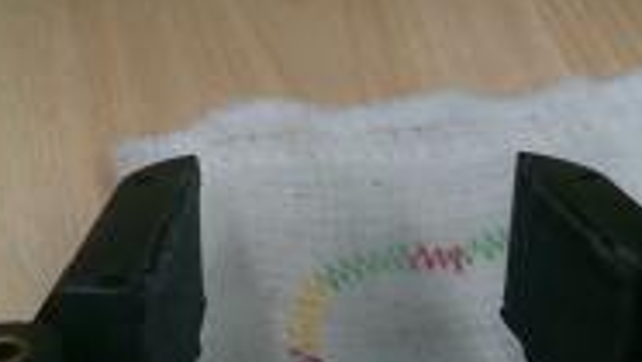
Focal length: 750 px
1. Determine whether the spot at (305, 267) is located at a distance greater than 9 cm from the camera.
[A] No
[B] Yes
[B] Yes
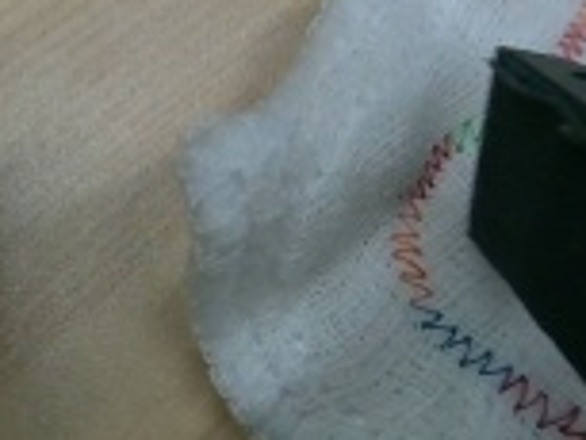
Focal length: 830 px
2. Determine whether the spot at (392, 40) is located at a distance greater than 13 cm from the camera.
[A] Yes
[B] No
[B] No
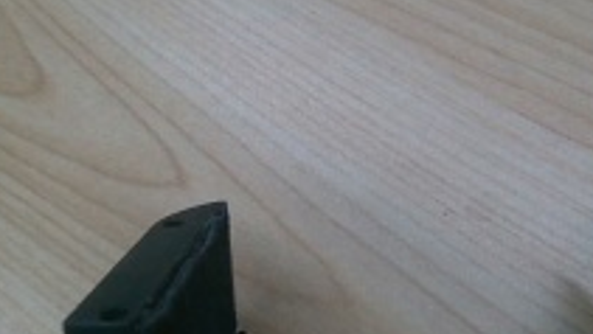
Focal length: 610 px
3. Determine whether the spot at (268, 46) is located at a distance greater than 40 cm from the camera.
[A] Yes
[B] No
[B] No
